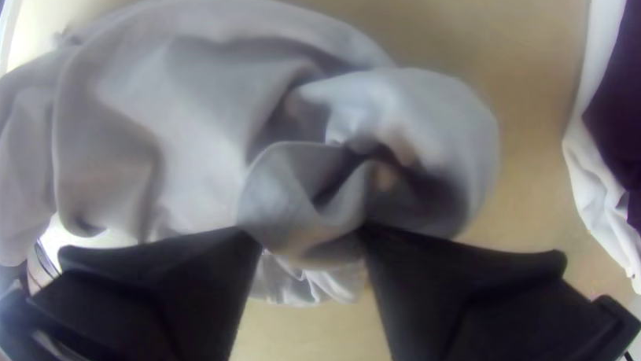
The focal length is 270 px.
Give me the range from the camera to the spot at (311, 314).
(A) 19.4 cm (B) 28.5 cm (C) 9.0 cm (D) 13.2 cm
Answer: (A) 19.4 cm
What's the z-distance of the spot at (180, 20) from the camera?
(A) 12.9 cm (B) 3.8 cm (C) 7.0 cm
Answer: (A) 12.9 cm
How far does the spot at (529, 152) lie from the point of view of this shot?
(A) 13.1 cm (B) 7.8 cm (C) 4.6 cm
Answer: (A) 13.1 cm
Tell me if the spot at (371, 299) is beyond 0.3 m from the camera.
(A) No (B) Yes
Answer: (A) No
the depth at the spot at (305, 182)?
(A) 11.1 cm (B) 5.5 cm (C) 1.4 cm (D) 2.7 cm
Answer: (A) 11.1 cm
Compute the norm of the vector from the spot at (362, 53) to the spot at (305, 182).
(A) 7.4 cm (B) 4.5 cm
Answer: (A) 7.4 cm
